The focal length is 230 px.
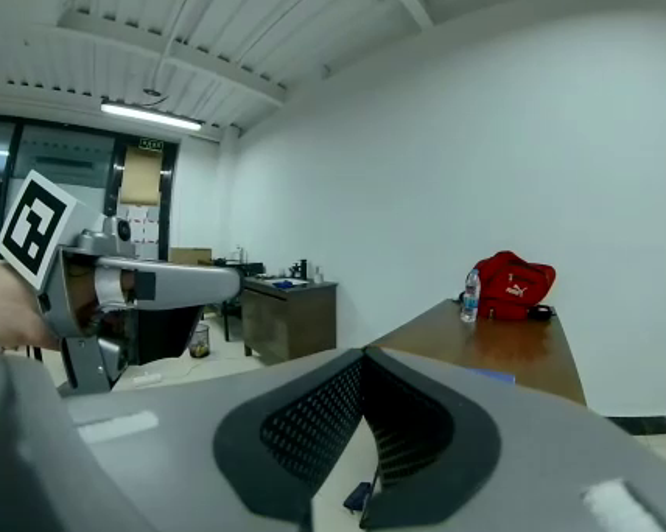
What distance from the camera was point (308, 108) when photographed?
218.0 cm

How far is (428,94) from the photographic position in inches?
48.70

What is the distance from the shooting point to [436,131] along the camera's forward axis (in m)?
1.235

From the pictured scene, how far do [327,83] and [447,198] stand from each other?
1.786m

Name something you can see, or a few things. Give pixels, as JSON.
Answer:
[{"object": "notebook", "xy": [489, 374]}]

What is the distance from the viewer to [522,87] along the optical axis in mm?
819

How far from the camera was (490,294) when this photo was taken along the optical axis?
89.1 cm

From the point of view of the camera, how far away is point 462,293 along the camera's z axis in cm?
116.5

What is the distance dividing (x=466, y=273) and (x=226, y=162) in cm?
385.1

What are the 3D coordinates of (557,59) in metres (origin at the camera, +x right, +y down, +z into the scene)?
(1.187, -1.107, 0.630)

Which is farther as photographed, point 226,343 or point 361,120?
point 226,343

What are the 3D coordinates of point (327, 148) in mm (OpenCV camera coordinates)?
(-69, -1054, 1968)

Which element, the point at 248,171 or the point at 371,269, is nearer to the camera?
the point at 371,269

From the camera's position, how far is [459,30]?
0.997 m

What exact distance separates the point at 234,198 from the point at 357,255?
2625 mm

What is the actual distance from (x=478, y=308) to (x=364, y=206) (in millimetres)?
1086

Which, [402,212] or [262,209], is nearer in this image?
[402,212]

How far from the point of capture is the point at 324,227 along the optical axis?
6.643ft
